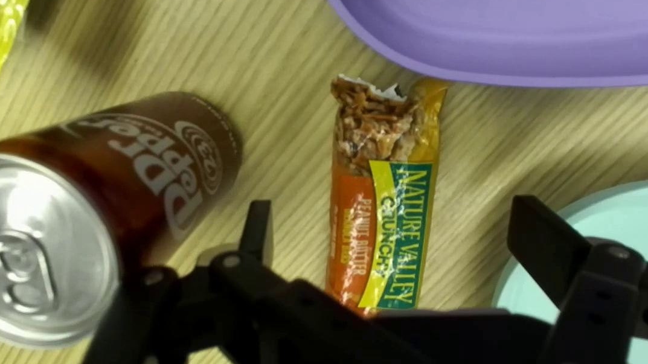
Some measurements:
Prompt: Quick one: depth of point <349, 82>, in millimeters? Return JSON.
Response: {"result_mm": 170}

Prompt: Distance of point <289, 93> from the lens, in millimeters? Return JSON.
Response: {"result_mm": 192}

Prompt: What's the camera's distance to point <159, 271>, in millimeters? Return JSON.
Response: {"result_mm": 109}

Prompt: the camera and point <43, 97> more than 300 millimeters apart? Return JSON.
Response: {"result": false}

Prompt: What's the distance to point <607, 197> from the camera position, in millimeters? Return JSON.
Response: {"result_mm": 164}

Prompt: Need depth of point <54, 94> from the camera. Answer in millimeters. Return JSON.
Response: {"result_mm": 203}

